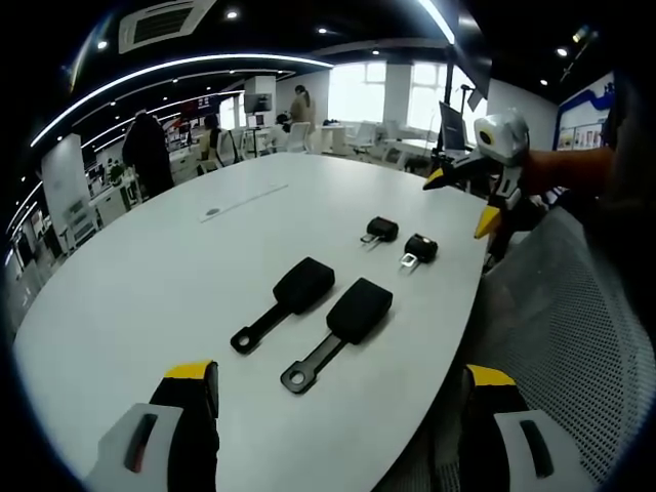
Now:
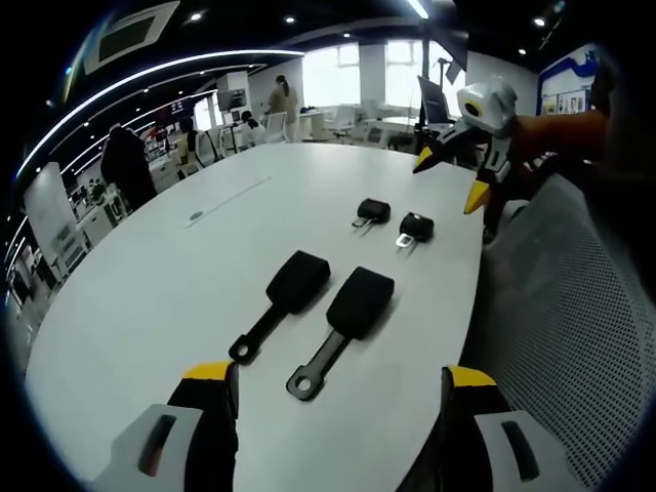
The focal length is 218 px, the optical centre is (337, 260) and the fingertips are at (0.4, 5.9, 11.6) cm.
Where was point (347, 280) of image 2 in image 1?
[349, 289]
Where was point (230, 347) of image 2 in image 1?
[232, 337]
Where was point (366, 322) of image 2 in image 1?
[363, 329]
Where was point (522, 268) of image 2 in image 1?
[519, 295]
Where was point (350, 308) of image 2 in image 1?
[349, 315]
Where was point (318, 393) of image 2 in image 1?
[310, 387]
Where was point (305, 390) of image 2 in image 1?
[298, 383]
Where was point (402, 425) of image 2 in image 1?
[387, 427]
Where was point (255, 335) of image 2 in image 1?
[257, 329]
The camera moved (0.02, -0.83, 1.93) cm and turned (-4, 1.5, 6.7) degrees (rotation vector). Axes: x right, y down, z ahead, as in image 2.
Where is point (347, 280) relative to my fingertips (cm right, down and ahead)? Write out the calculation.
In image 1: (349, 289)
Lens distortion: small
Corrected for the turn = (349, 289) rotated by (4, -1.5, -6.7) degrees = (346, 272)
Parallax in y = 272 - 280 = -8 px, too small to triangulate
Depth by eye ≈ 23.9 cm
Right of the camera = (x - centre x) · depth / focal length = (347 - 337) · 23.9 / 218 = 1.1 cm
Down from the camera = (y - centre y) · depth / focal length = (280 - 260) · 23.9 / 218 = 2.2 cm
Offset = (right, down, depth) - fingertips = (1.1, 2.2, 23.9) - (0.4, 5.9, 11.6) = (0.7, -3.7, 12.3) cm
Would closing now pinch that exact spot? no
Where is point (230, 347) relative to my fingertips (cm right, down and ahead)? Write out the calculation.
In image 1: (232, 337)
Lens distortion: too large to triangulate
Depth by eye ≈ 20.2 cm
Right of the camera ≈ -11.6 cm
Down from the camera ≈ 9.4 cm
Offset = (right, down, depth) - fingertips = (-11.6, 9.4, 20.2) - (0.4, 5.9, 11.6) = (-12.0, 3.5, 8.6) cm
Would closing now pinch that exact spot? no
